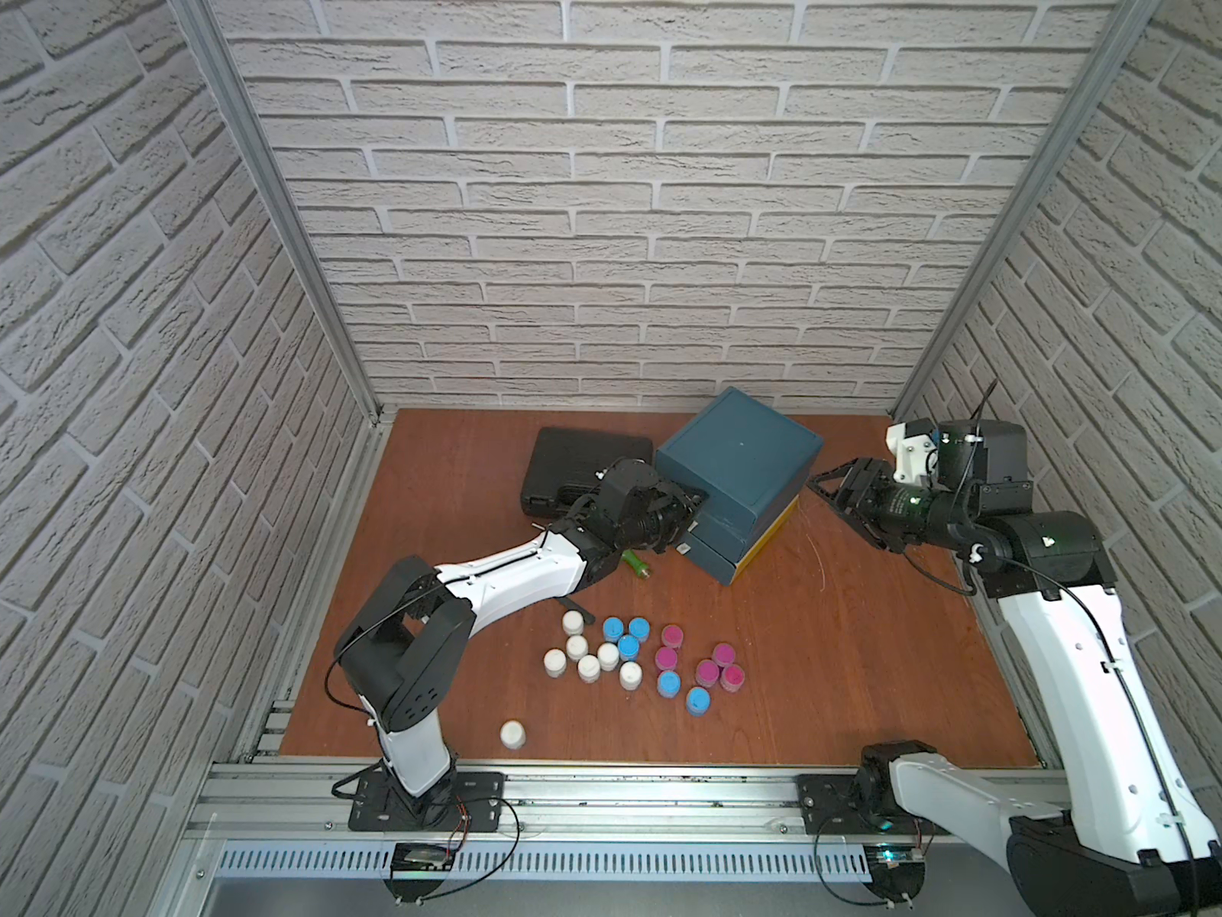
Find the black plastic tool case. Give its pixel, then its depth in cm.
(551, 456), 108.8 cm
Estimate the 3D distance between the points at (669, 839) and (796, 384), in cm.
89.8
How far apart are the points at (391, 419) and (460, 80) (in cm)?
69.4
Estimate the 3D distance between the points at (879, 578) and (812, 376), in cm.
45.3
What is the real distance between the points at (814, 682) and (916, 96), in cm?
87.8
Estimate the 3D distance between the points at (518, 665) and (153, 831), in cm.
47.9
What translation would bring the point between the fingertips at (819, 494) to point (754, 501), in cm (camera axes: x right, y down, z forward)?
-5.2, 1.6, 11.1
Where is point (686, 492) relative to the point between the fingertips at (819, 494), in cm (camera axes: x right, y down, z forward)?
-14.7, 0.4, 13.2
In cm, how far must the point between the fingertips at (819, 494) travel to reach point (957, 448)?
20.1
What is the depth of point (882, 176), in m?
0.881
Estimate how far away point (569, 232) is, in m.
0.955
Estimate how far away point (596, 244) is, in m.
0.973
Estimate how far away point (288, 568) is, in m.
0.961
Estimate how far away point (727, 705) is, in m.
0.844
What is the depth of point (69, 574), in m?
0.561
